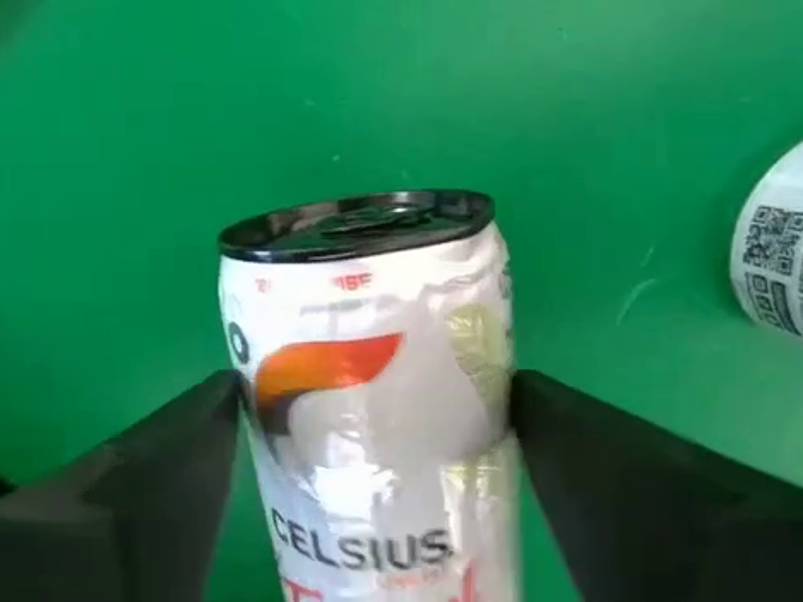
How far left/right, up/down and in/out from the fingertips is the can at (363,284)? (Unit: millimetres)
Left 7 mm, up 30 mm, back 17 mm
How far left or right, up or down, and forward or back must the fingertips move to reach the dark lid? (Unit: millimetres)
Left 7 mm, up 35 mm, back 7 mm
